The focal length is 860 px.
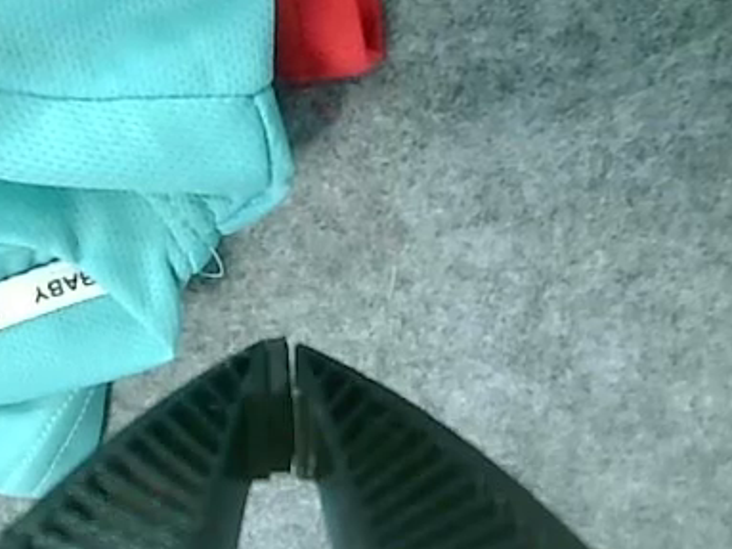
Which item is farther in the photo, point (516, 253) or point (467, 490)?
point (516, 253)

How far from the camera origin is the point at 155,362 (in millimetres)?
177

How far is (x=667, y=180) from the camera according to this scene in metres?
0.172

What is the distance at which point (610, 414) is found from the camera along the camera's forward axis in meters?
0.190

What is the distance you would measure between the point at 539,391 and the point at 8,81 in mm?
123

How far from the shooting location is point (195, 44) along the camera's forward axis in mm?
135

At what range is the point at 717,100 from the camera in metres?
0.166

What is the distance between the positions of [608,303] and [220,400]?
0.316ft

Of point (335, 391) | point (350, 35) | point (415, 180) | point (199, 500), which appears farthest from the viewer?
point (415, 180)

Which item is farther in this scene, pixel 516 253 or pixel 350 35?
pixel 516 253

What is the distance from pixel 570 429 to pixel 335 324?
0.184 ft

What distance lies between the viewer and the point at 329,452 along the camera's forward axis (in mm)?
110

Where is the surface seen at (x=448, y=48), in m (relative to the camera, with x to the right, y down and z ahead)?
(0.016, -0.045, 0.169)

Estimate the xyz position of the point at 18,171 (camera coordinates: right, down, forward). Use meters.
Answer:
(-0.056, -0.016, 0.136)

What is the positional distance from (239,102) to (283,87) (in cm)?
3.9

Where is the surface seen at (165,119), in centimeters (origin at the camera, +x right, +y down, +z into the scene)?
(-3.2, -2.5, 13.7)

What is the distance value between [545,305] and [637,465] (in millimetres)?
41

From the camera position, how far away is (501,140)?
17.3 cm

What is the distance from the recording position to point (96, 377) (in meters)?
0.182

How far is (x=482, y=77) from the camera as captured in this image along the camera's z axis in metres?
0.170

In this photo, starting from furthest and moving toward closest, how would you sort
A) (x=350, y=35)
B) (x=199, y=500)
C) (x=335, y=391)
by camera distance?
(x=350, y=35) → (x=335, y=391) → (x=199, y=500)

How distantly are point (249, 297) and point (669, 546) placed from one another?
0.108m

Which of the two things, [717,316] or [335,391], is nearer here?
[335,391]
